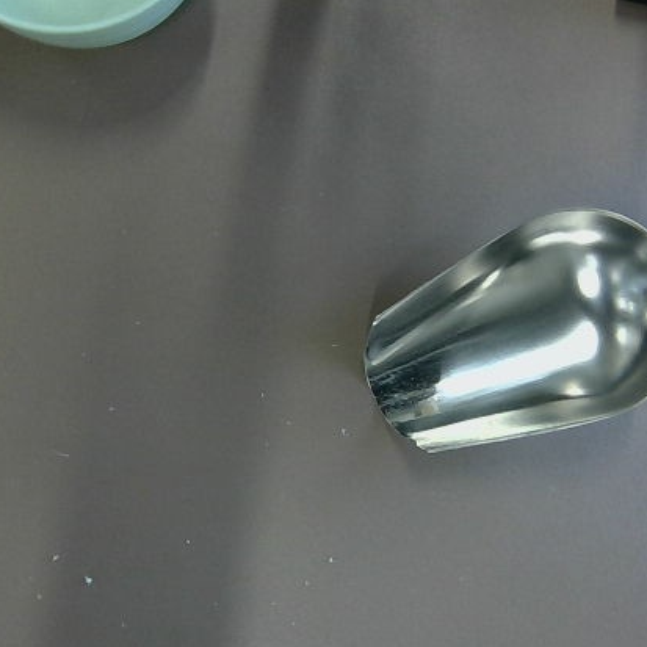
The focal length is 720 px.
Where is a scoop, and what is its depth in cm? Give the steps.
Location: (528, 346)
Opposite edges: (578, 211), (634, 405)
Size in the image = √((634 - 578)² + (405 - 211)²) = 202 px
Physical size ≈ 9.1 cm
Depth = focal length × physical size / size in the image = 720 × 9.1 / 202 = 32.4 cm
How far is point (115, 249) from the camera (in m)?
0.361
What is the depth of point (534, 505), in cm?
35.7
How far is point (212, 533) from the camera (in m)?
0.353
